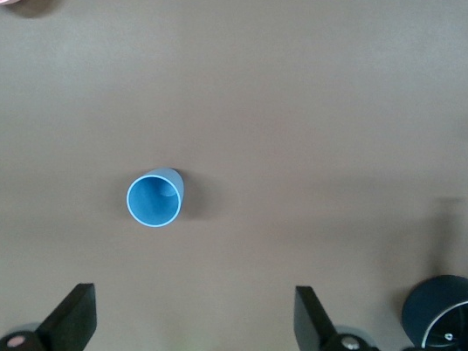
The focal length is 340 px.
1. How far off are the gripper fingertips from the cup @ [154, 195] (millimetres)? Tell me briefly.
Something like 420 millimetres.
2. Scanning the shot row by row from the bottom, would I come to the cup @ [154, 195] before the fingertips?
No.
